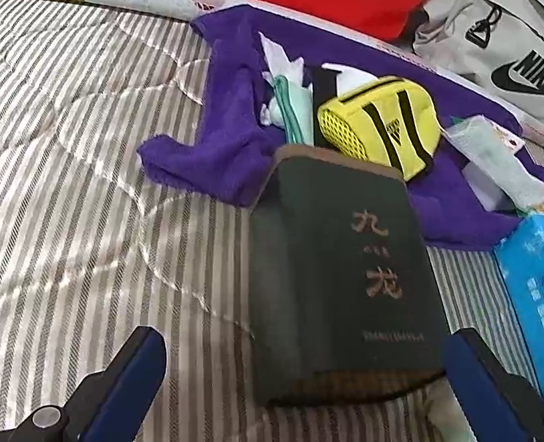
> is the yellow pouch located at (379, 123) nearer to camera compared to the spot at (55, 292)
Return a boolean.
False
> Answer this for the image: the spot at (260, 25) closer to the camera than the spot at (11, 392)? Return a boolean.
False
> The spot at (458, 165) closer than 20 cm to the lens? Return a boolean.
False
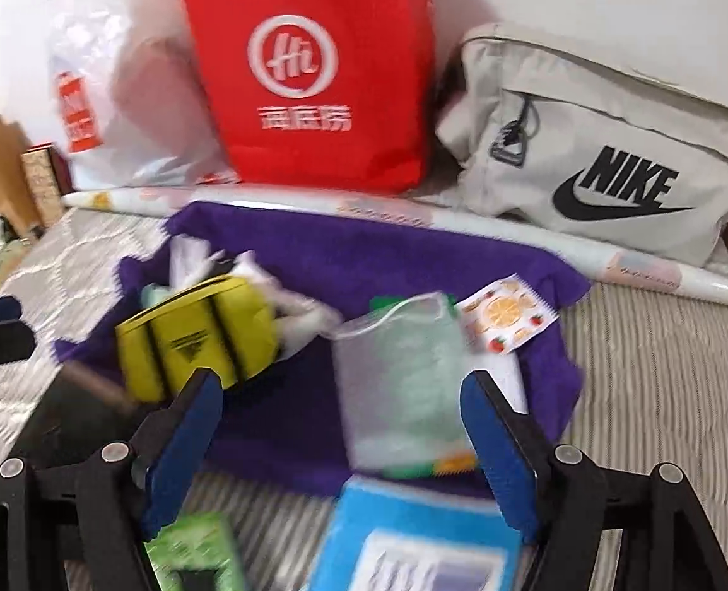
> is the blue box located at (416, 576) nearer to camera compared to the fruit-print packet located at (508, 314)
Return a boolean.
True
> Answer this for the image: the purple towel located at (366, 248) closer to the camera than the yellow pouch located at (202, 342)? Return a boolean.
False
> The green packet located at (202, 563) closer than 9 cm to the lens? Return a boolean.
False
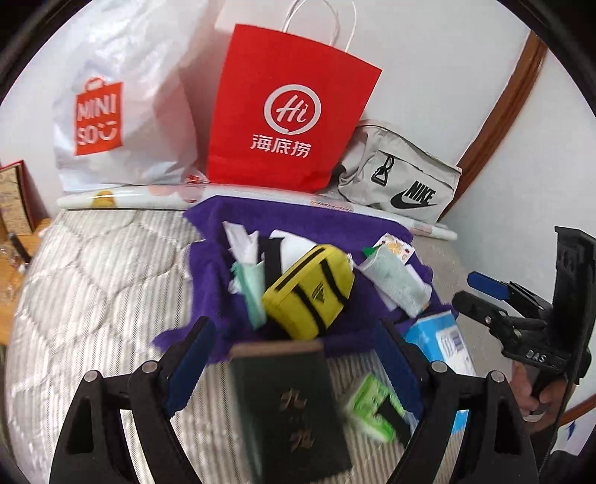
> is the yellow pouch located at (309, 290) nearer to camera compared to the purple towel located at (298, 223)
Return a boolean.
True
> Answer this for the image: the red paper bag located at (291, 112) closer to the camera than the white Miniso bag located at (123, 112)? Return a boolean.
False
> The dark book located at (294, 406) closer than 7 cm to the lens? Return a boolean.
False
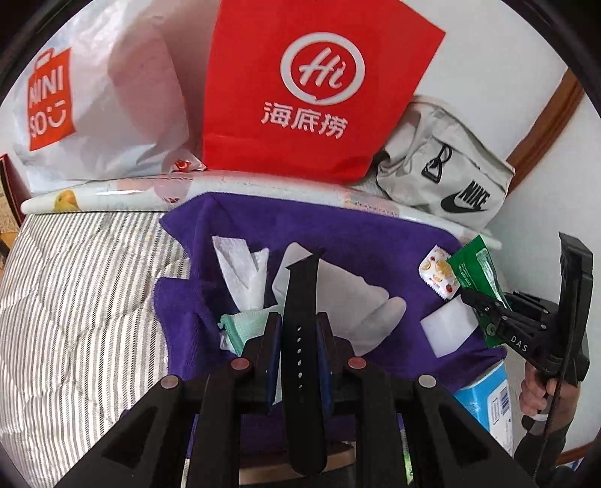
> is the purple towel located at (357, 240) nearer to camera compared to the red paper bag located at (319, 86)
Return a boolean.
False
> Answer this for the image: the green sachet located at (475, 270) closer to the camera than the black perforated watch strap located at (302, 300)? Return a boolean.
False
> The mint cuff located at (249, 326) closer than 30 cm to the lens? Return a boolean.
True
